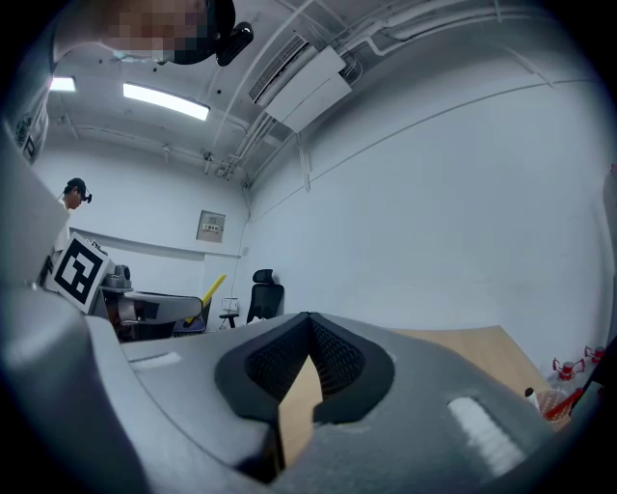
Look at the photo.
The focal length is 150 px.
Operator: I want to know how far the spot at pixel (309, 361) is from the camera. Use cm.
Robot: 47.1 cm.
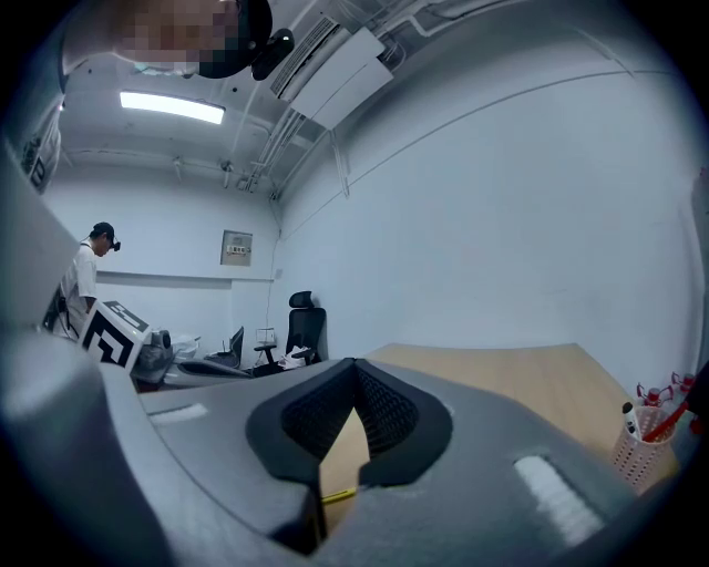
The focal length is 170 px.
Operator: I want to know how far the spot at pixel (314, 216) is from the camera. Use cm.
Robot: 181.9 cm.
